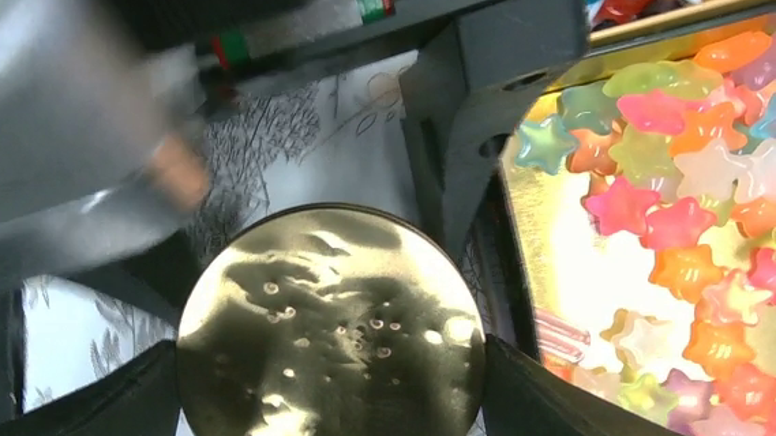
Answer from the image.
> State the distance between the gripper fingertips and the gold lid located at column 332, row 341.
1.3 centimetres
